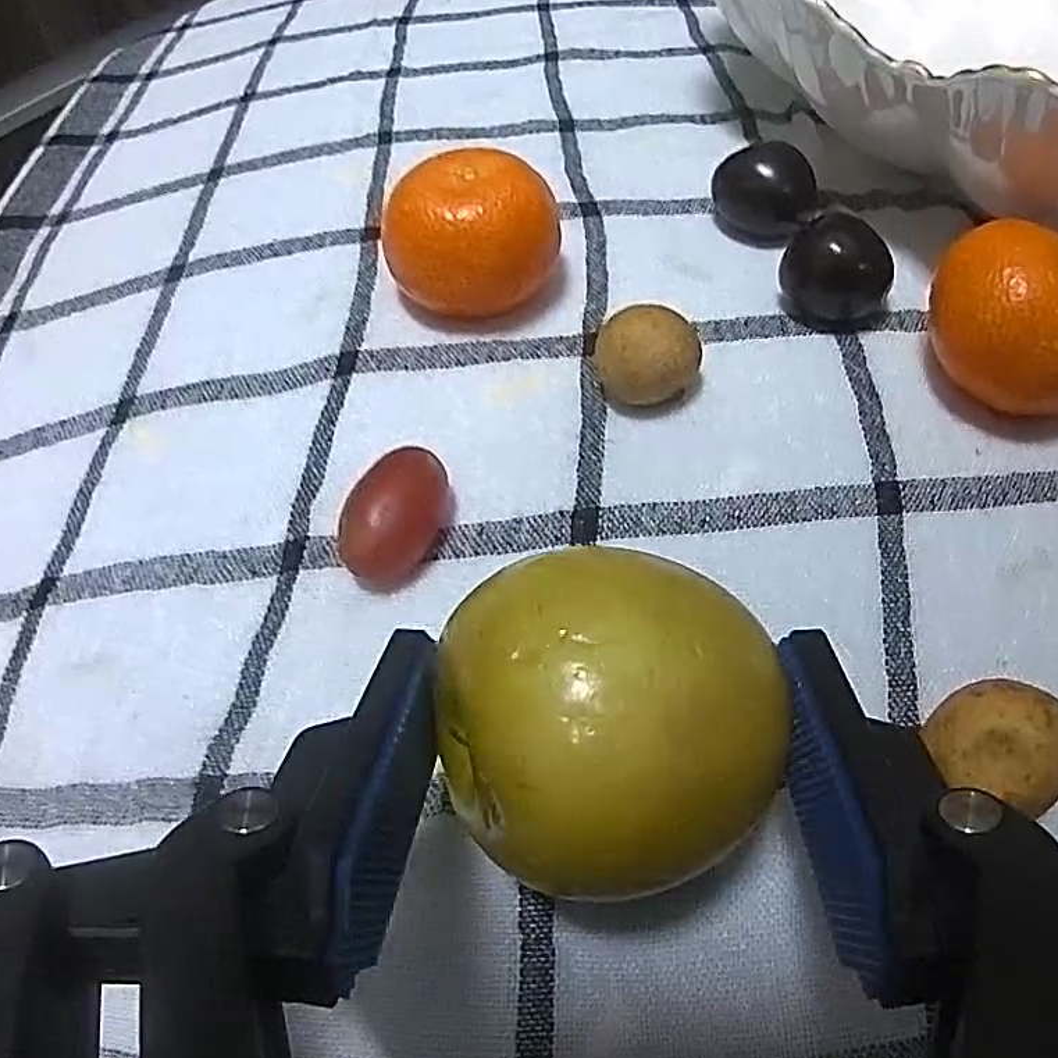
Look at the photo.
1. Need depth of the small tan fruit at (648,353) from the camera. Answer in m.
Approx. 0.180 m.
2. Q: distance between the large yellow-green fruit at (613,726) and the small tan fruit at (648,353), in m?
Approx. 0.105 m.
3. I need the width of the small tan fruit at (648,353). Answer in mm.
Approx. 24 mm.
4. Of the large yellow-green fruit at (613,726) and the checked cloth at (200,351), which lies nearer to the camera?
The large yellow-green fruit.
